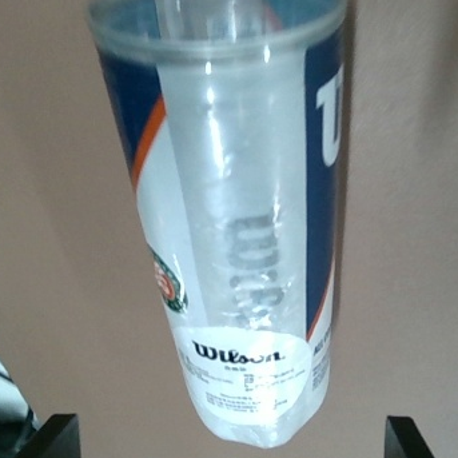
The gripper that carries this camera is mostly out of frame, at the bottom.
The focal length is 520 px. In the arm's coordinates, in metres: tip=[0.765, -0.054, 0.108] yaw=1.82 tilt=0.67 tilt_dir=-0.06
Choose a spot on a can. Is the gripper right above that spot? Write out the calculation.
Can: at (220, 48)
Spot straight below the gripper: (262, 341)
Error right in the image ≈ -0.007 m
Error up in the image ≈ 0.111 m
Image right, in the arm's axes = (cos(yaw), sin(yaw)) = (cos(1.82), sin(1.82)) = (-0.247, 0.969)
Image up, in the arm's axes = (-sin(yaw), cos(yaw)) = (-0.969, -0.247)
Move = error right * image right + error up * image up = -0.007 * (-0.247, 0.969) + 0.111 * (-0.969, -0.247) = (-0.106, -0.034) m
New position = tip + move = (0.765, -0.054) + (-0.106, -0.034) = (0.659, -0.088) m
Distance to move = sqrt((-0.106)^2 + (-0.034)^2) = 0.111 m
Lined up (within 0.02 m)? 0.111 >= 0.02, so no
